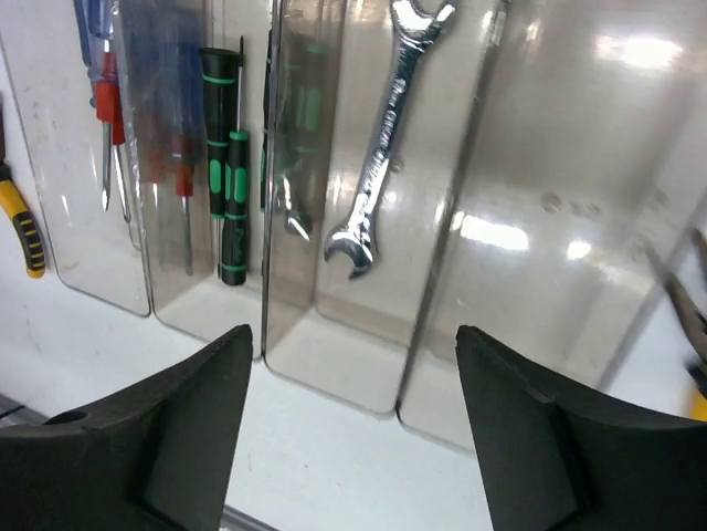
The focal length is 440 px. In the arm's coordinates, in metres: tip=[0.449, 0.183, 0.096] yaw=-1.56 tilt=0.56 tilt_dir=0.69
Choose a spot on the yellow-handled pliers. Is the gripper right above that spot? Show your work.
Yellow-handled pliers: pixel (13, 204)
Going straight down, the gripper lands at: (426, 236)
Error right in the picture: about -0.336 m
Error up in the picture: about -0.008 m (as if seen from straight overhead; perspective puts the point's pixel above the landing spot)
Picture right, in the arm's axes = (cos(yaw), sin(yaw)) = (cos(-1.56), sin(-1.56)) = (0.011, -1.000)
Picture up, in the arm's axes = (-sin(yaw), cos(yaw)) = (1.000, 0.011)
Move = error right * picture right + error up * picture up = -0.336 * (0.011, -1.000) + (-0.008) * (1.000, 0.011) = (-0.012, 0.336) m
New position = tip + move = (0.449, 0.183) + (-0.012, 0.336) = (0.437, 0.519) m
Length of the move = sqrt((-0.012)^2 + 0.336^2) = 0.336 m
Lined up (within 0.02 m)? 0.336 >= 0.02, so no
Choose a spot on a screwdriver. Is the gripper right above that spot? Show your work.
Screwdriver: pixel (234, 254)
Going straight down, the gripper lands at: (426, 236)
Error right in the picture: about -0.119 m
Error up in the picture: about -0.022 m
Picture right, in the arm's axes = (cos(yaw), sin(yaw)) = (cos(-1.56), sin(-1.56)) = (0.011, -1.000)
Picture up, in the arm's axes = (-sin(yaw), cos(yaw)) = (1.000, 0.011)
Move = error right * picture right + error up * picture up = -0.119 * (0.011, -1.000) + (-0.022) * (1.000, 0.011) = (-0.023, 0.119) m
New position = tip + move = (0.449, 0.183) + (-0.023, 0.119) = (0.426, 0.302) m
Length of the move = sqrt((-0.023)^2 + 0.119^2) = 0.121 m
Lined up (within 0.02 m)? 0.121 >= 0.02, so no
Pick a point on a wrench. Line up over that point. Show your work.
Wrench: pixel (418, 28)
Going straight down, the gripper lands at: (426, 236)
Error right in the picture: about -0.008 m
Error up in the picture: about 0.102 m
Picture right, in the arm's axes = (cos(yaw), sin(yaw)) = (cos(-1.56), sin(-1.56)) = (0.011, -1.000)
Picture up, in the arm's axes = (-sin(yaw), cos(yaw)) = (1.000, 0.011)
Move = error right * picture right + error up * picture up = -0.008 * (0.011, -1.000) + 0.102 * (1.000, 0.011) = (0.102, 0.009) m
New position = tip + move = (0.449, 0.183) + (0.102, 0.009) = (0.551, 0.192) m
Length of the move = sqrt(0.102^2 + 0.009^2) = 0.102 m
Lined up before moving (within 0.02 m)? 0.102 >= 0.02, so no
